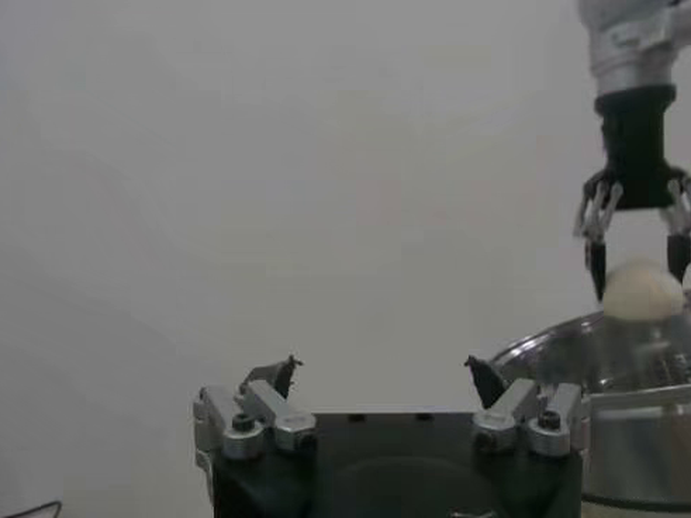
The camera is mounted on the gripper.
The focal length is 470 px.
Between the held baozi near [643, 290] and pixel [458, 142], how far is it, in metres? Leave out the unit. 0.355
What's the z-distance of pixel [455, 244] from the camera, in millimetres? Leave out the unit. 703
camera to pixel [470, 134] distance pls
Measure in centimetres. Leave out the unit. 69.9
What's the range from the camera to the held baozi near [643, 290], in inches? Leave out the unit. 16.9
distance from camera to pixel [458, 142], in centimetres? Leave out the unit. 69.8
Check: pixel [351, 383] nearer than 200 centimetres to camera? yes
